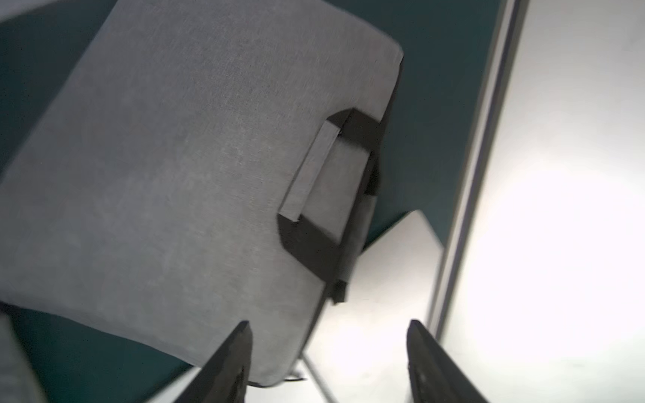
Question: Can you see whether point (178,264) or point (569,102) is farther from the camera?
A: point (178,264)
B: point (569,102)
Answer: A

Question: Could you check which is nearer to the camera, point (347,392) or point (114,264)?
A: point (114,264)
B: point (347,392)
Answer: A

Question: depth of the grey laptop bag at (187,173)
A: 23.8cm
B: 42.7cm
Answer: A

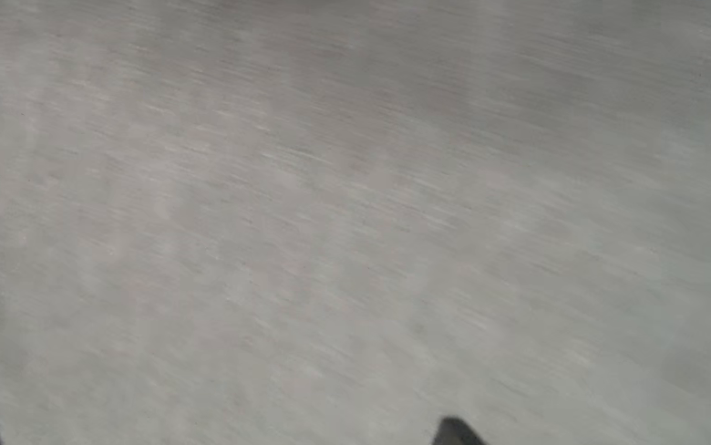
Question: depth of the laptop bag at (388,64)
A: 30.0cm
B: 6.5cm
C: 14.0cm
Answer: C

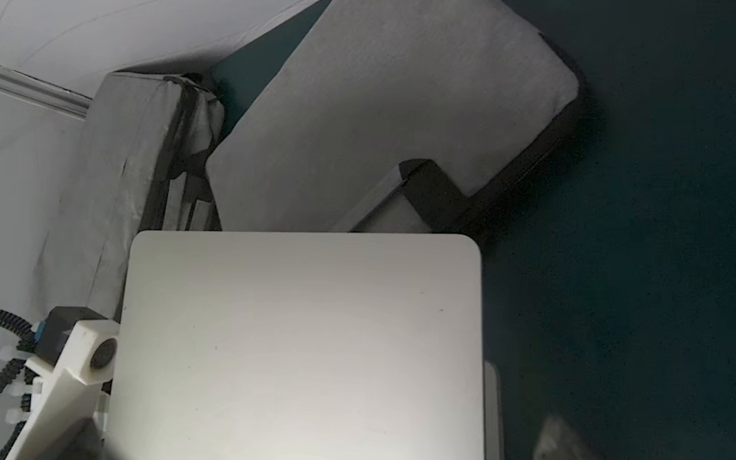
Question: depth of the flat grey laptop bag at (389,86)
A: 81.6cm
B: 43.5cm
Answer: B

